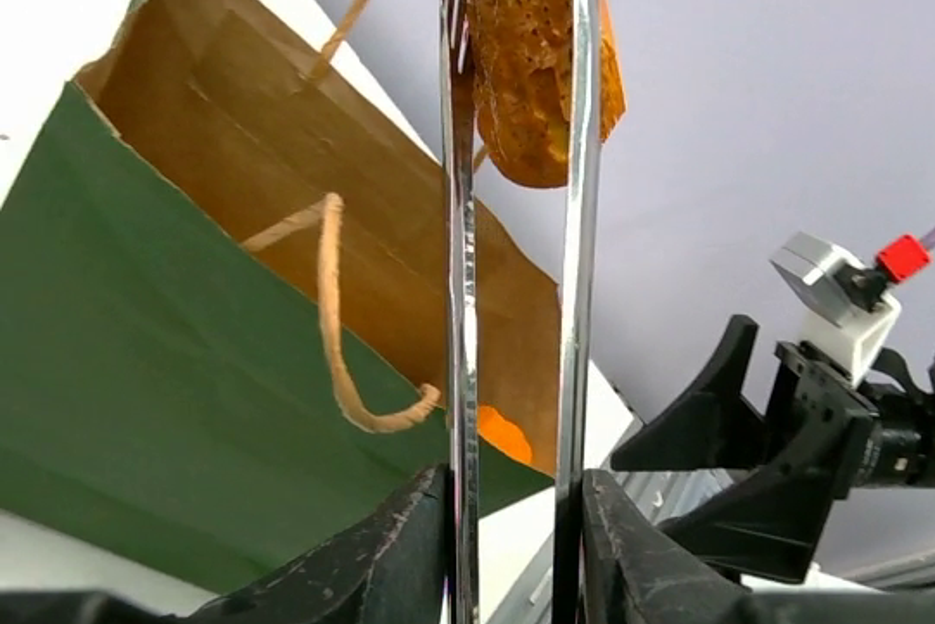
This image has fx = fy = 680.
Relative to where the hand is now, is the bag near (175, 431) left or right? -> left
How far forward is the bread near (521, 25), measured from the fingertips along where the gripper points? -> 55 millimetres
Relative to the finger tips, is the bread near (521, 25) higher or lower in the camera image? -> higher
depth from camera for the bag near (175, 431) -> 287 millimetres
